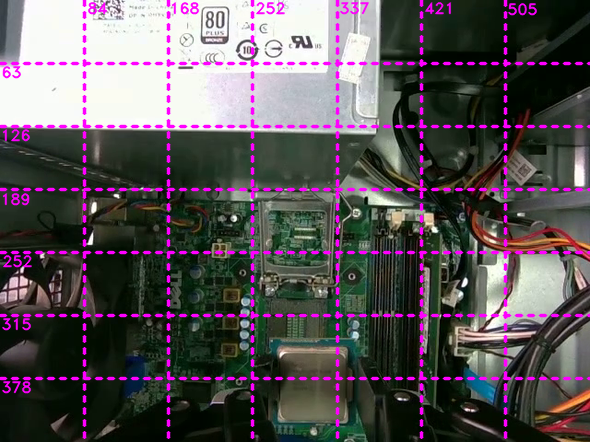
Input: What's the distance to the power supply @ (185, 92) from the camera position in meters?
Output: 0.113
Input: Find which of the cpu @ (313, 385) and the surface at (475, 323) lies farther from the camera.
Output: surface at (475, 323)
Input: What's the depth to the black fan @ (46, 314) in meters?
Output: 0.149
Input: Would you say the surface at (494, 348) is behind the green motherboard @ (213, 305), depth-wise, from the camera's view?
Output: No
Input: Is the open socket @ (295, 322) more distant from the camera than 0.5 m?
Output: No
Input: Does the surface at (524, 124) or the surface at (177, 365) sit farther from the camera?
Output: surface at (177, 365)
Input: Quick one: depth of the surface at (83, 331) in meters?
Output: 0.163
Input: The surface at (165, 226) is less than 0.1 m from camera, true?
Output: No
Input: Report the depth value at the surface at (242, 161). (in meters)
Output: 0.157
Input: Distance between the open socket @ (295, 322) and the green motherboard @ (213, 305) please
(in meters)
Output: 0.058
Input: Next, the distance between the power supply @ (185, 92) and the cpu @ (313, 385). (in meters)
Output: 0.123
